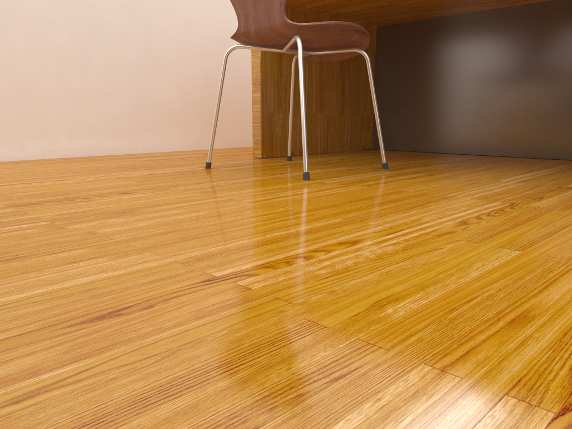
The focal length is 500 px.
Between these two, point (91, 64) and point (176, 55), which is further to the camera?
point (176, 55)

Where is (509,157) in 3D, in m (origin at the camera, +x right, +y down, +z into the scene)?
(0.87, -0.22, 1.93)

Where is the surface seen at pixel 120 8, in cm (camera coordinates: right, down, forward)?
(-67, -83, 199)

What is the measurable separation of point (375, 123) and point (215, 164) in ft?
3.24

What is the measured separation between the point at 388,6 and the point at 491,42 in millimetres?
434

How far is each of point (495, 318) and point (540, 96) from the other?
171cm

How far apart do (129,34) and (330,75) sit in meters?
0.84

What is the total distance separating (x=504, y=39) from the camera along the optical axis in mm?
1888

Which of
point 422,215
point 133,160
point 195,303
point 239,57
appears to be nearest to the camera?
point 195,303

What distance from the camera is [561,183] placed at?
1.18 meters

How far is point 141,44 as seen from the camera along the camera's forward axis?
6.82ft

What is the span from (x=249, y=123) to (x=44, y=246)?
201 cm

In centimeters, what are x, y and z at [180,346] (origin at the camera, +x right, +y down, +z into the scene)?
(-7, 9, 35)

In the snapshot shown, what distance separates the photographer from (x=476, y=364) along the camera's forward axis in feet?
1.06

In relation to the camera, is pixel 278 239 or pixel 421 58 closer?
pixel 278 239

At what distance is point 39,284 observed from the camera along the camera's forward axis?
479 mm

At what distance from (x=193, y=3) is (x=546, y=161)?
1611mm

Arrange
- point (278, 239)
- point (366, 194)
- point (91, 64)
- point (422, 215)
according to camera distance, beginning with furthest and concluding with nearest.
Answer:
point (91, 64) → point (366, 194) → point (422, 215) → point (278, 239)

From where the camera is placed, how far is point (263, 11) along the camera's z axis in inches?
51.8

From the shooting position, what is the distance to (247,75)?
8.23 feet

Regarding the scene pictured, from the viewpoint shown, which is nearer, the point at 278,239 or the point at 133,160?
the point at 278,239

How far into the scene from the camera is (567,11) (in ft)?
5.67

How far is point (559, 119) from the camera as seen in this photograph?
1791 millimetres
